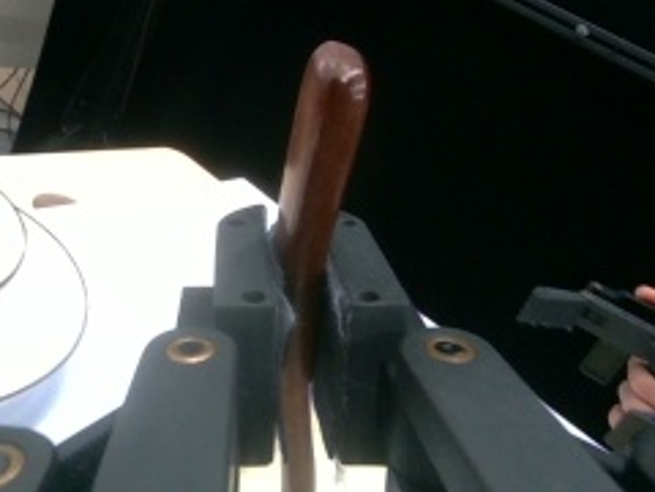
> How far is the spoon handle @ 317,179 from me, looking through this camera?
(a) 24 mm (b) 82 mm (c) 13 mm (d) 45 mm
(b) 82 mm
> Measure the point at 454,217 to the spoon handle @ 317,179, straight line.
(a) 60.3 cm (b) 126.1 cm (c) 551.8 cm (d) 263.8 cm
(b) 126.1 cm
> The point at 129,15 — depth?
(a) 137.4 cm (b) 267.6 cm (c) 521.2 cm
(a) 137.4 cm
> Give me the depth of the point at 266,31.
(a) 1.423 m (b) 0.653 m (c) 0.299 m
(a) 1.423 m
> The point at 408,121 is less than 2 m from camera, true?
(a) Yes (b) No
(a) Yes
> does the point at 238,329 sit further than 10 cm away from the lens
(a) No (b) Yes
(a) No
